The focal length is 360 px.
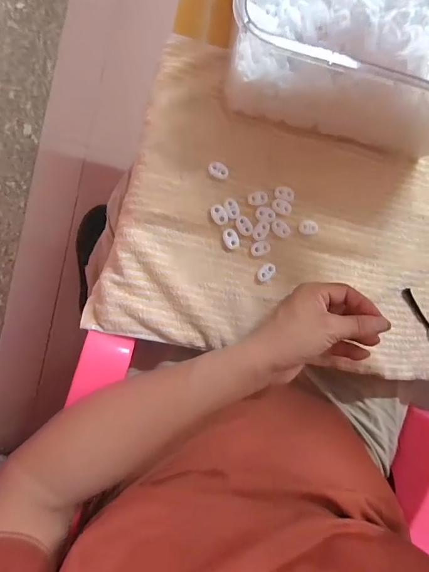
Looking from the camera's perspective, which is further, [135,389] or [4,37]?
[4,37]

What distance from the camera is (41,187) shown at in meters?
0.805

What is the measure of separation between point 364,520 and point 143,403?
20.5 cm

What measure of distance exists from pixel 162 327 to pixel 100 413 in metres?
0.098

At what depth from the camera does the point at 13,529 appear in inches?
9.94

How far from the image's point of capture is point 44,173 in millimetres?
808

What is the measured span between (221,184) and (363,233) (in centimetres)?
18.6

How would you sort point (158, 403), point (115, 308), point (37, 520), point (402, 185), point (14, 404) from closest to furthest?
point (37, 520) → point (158, 403) → point (115, 308) → point (402, 185) → point (14, 404)

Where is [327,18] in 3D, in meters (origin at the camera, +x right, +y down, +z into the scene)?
(0.099, -0.235, 0.314)

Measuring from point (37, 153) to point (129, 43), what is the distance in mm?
326

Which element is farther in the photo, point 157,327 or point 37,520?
point 157,327

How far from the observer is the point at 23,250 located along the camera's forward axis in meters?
0.797

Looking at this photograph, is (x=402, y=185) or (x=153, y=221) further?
(x=402, y=185)

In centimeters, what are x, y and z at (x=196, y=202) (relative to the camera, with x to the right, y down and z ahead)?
(-1.9, -8.9, 37.9)

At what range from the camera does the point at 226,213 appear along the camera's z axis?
37.5cm

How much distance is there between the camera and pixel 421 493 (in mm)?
463

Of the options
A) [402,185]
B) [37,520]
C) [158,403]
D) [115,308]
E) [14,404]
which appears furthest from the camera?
[14,404]

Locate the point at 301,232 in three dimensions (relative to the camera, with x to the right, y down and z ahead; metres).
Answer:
(0.097, -0.059, 0.395)

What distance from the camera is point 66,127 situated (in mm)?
814

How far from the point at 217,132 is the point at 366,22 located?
0.160m

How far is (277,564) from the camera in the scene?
0.794 ft

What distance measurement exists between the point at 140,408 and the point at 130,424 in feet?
0.050

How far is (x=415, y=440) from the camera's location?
0.483 metres
